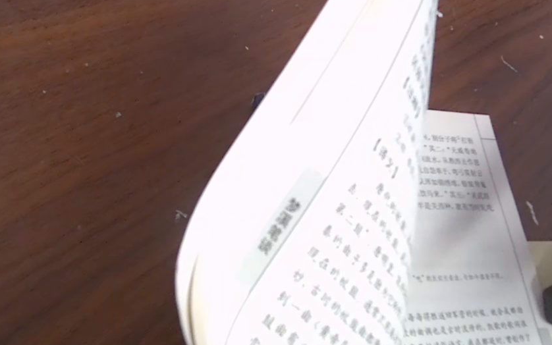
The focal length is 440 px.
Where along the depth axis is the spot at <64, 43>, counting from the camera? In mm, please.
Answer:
approx. 184 mm
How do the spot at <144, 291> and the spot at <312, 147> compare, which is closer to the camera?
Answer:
the spot at <312, 147>
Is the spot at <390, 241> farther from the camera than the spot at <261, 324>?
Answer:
yes
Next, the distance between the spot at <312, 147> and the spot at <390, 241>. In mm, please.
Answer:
approx. 35 mm
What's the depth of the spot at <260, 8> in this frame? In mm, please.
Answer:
approx. 226 mm
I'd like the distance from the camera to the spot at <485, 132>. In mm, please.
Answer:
approx. 245 mm
